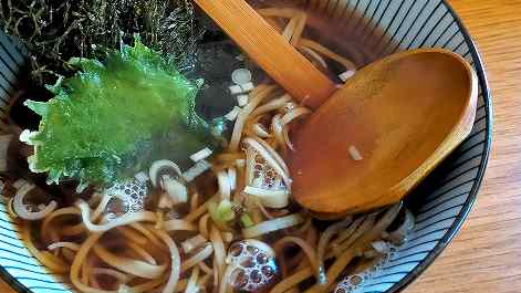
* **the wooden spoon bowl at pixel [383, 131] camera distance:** 356 mm
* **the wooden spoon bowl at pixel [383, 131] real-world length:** 76 mm
